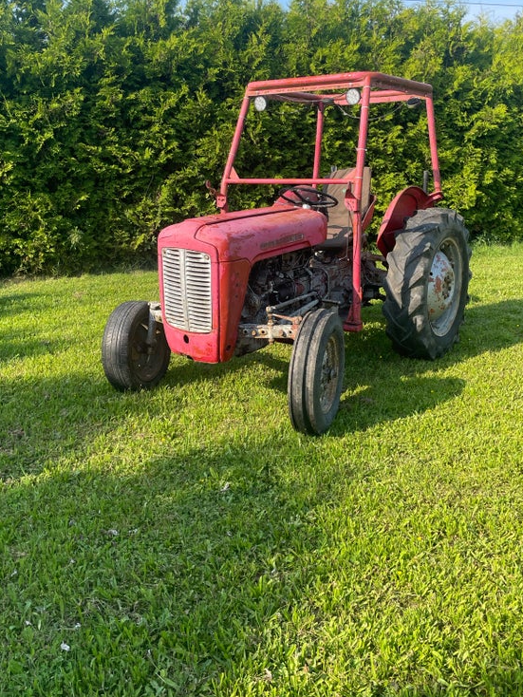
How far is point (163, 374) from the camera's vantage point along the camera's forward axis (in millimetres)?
4206

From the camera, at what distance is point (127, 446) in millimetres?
3309

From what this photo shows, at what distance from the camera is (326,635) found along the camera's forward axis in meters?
2.05

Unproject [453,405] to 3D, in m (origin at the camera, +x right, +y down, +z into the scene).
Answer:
(1.16, 0.34, 3.76)

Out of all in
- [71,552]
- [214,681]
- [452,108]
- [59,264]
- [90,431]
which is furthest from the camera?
[452,108]

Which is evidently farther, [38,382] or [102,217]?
[102,217]

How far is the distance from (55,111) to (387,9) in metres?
5.52

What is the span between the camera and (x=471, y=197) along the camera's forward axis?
9559mm

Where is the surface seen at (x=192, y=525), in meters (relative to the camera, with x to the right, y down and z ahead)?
(-0.29, 0.73, 2.64)

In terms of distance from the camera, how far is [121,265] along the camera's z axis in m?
8.65

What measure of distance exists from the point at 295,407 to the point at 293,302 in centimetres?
94

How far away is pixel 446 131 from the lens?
968 centimetres

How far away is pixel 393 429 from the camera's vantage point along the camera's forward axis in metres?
3.47

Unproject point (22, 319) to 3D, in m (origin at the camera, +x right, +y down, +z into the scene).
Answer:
(-2.25, -0.28, 5.88)

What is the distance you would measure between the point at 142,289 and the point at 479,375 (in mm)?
4186

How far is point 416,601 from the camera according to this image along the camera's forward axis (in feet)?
7.21

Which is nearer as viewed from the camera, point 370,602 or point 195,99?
point 370,602

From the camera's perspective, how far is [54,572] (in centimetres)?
236

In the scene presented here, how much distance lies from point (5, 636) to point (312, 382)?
1743mm

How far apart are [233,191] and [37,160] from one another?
259 centimetres

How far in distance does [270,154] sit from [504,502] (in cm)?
682

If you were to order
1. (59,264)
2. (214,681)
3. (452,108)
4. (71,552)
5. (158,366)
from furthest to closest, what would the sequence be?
(452,108), (59,264), (158,366), (71,552), (214,681)

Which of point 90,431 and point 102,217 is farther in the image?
point 102,217
